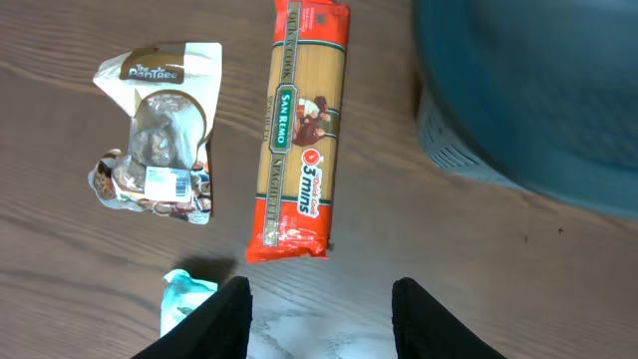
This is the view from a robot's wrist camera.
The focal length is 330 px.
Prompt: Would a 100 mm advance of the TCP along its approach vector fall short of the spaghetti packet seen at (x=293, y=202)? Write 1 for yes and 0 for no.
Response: 1

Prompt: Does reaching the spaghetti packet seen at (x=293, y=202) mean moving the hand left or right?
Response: Left

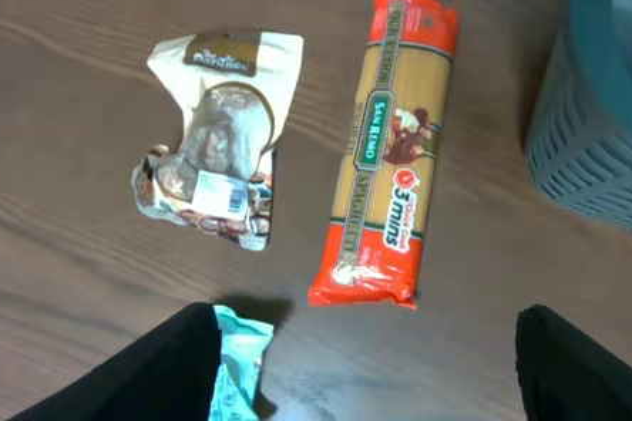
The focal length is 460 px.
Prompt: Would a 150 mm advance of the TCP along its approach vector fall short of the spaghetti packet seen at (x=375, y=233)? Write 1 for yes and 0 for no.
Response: 1

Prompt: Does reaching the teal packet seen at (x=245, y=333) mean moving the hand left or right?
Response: Left

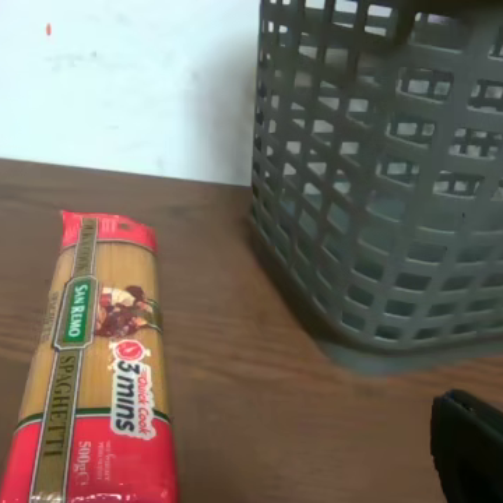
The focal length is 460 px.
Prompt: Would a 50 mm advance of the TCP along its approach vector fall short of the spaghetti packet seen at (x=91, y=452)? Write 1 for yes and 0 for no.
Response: 1

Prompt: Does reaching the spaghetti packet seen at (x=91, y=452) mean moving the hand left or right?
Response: Left

